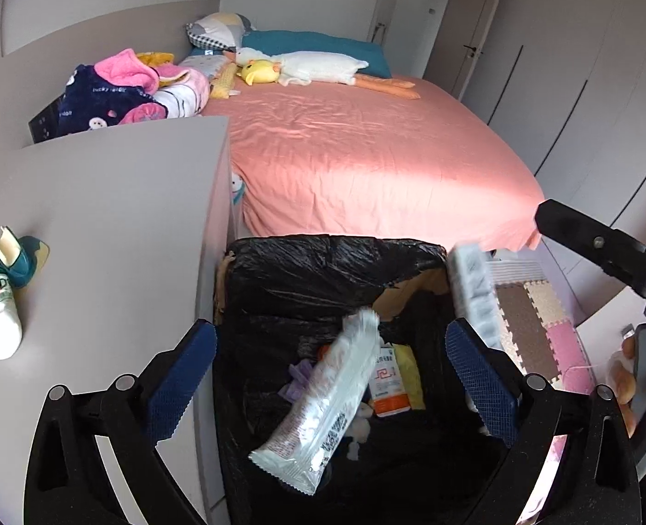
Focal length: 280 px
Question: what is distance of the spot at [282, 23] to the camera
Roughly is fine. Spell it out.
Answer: Two thousand one millimetres.

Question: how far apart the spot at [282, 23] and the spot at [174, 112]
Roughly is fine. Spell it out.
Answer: Two thousand three hundred forty-eight millimetres.

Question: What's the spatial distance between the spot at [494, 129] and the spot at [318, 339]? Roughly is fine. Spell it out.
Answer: Two thousand five hundred twenty-three millimetres.

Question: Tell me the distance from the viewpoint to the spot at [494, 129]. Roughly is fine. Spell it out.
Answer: One thousand nine hundred ninety-six millimetres.

